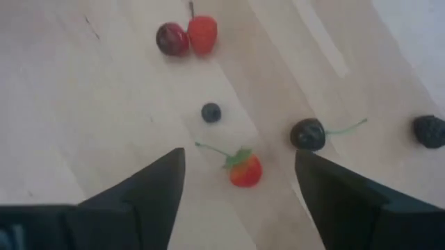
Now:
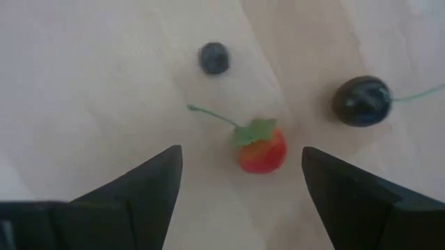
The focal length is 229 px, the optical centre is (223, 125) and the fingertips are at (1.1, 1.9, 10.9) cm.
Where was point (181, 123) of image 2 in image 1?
[190, 154]
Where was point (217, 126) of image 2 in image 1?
[214, 156]
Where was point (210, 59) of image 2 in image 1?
[208, 113]
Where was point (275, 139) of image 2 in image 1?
[252, 162]
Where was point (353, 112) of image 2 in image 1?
[305, 142]
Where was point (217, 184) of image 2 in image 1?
[215, 196]
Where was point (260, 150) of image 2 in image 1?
[243, 170]
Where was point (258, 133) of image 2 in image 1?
[241, 159]
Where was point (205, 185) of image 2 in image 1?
[206, 198]
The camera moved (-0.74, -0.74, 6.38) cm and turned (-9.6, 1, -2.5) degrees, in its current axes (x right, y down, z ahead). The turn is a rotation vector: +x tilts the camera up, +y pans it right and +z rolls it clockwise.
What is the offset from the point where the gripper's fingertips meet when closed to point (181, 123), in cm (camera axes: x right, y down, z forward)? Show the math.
Same point in image 1: (190, 154)
Lens distortion: small
Without the rotation = (190, 154) rotated by (9.6, -1, 2.5) degrees = (186, 114)
Parallax in y = 114 - 123 = -9 px, too small to triangulate
Depth by eye ≈ 13.0 cm
Right of the camera = (x - centre x) * depth / focal length = (181 - 223) * 13.0 / 229 = -2.4 cm
Down from the camera = (y - centre y) * depth / focal length = (123 - 125) * 13.0 / 229 = -0.1 cm
Offset = (right, down, depth) - fingertips = (-2.4, -0.1, 13.0) - (1.1, 1.9, 10.9) = (-3.5, -2.0, 2.1) cm
Would closing now pinch that exact spot? no
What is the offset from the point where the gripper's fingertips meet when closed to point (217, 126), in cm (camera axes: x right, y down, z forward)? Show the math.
Same point in image 1: (214, 156)
Lens distortion: small
Without the rotation = (214, 156) rotated by (9.6, -1, 2.5) degrees = (210, 117)
Parallax in y = 117 - 126 = -9 px, too small to triangulate
Depth by eye ≈ 13.1 cm
Right of the camera = (x - centre x) * depth / focal length = (217 - 223) * 13.1 / 229 = -0.3 cm
Down from the camera = (y - centre y) * depth / focal length = (126 - 125) * 13.1 / 229 = 0.1 cm
Offset = (right, down, depth) - fingertips = (-0.3, 0.1, 13.1) - (1.1, 1.9, 10.9) = (-1.4, -1.8, 2.2) cm
Would closing now pinch that exact spot? no
